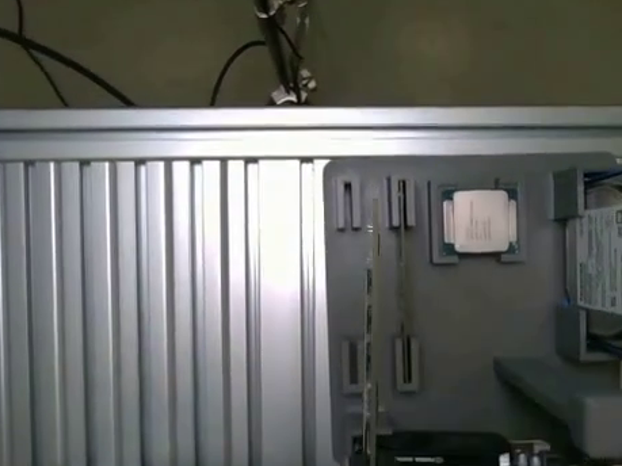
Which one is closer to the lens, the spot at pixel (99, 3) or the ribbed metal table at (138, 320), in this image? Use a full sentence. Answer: Of the spot at pixel (99, 3) and the ribbed metal table at (138, 320), the one in front from the camera's view is the ribbed metal table at (138, 320).
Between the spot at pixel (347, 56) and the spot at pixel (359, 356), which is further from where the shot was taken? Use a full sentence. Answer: Measured from the camera, the farther of the spot at pixel (359, 356) and the spot at pixel (347, 56) is the spot at pixel (347, 56).
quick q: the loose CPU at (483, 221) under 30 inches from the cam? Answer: yes
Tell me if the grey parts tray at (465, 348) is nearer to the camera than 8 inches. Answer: no
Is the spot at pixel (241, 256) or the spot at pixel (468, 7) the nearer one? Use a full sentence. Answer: For the spot at pixel (241, 256) versus the spot at pixel (468, 7), closer to the camera is the spot at pixel (241, 256).
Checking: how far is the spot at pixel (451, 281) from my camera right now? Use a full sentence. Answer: The spot at pixel (451, 281) sits 14.5 inches from the camera.
